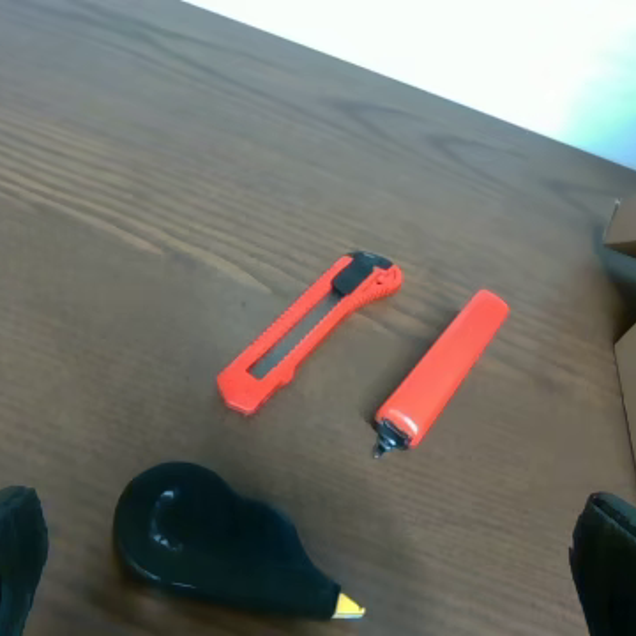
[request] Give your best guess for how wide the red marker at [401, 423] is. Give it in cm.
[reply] 2.1
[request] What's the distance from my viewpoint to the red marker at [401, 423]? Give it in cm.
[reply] 25.2
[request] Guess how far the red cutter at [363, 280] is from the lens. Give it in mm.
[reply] 325
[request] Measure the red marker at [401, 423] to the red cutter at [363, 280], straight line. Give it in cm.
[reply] 10.0
